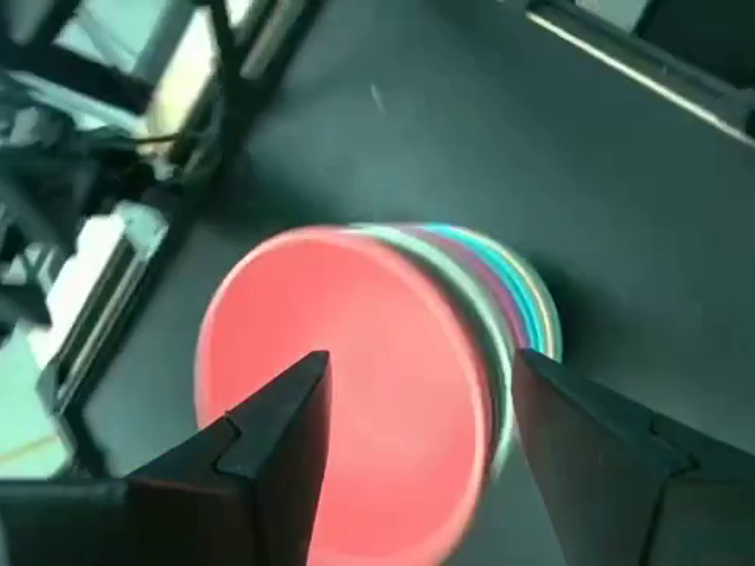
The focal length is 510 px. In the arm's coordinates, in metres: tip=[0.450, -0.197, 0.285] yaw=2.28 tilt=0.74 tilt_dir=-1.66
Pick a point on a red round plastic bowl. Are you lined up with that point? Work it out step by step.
Red round plastic bowl: pixel (323, 291)
Where the gripper would land, going straight down: (619, 372)
Gap right in the image ~ -0.097 m
Gap up in the image ~ 0.037 m
Image right, in the arm's axes = (cos(yaw), sin(yaw)) = (cos(2.28), sin(2.28)) = (-0.651, 0.759)
Image up, in the arm's axes = (-sin(yaw), cos(yaw)) = (-0.759, -0.651)
Move = gap right * image right + gap up * image up = -0.097 * (-0.651, 0.759) + 0.037 * (-0.759, -0.651) = (0.035, -0.098) m
Target = tip + move = (0.450, -0.197) + (0.035, -0.098) = (0.485, -0.295) m
Length of the move = sqrt(0.035**2 + (-0.098)**2) = 0.104 m
Lined up (within 0.02 m)? 0.104 >= 0.02, so no
